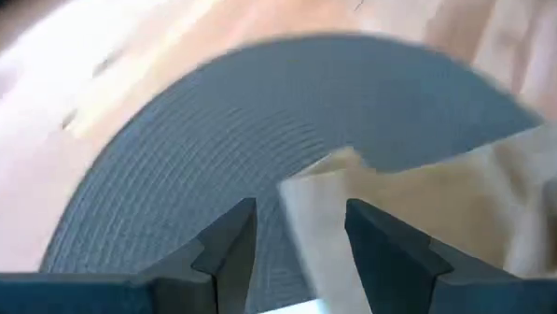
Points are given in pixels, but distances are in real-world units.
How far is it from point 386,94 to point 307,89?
59mm

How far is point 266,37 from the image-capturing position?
22.8cm

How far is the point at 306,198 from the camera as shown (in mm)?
173

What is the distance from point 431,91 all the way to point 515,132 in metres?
0.068

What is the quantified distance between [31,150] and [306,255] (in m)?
0.170

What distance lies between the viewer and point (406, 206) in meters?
0.182

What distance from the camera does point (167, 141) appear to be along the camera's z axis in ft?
0.611

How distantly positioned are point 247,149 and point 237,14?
0.114m

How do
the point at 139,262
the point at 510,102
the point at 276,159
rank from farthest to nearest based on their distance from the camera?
1. the point at 510,102
2. the point at 276,159
3. the point at 139,262

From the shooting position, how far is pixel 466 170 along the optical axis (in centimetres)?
18.7

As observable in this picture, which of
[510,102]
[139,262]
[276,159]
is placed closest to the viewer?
[139,262]

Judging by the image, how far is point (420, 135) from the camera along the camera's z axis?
0.696 ft

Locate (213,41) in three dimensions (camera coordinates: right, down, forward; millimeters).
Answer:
(-48, -84, 220)

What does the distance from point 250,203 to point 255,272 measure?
0.080 m

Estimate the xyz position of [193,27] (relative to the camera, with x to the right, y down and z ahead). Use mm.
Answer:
(-63, -96, 223)

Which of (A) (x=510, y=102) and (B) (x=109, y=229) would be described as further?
(A) (x=510, y=102)

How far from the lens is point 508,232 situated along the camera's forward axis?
17.5 cm

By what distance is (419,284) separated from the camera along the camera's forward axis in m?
0.063

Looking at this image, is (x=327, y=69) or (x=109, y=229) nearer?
(x=109, y=229)

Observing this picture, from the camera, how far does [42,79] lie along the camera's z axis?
0.190 metres

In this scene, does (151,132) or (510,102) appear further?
(510,102)

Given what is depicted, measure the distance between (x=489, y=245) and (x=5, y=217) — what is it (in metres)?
0.269

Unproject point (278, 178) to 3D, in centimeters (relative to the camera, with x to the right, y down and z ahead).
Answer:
(0.0, 1.3, 18.7)
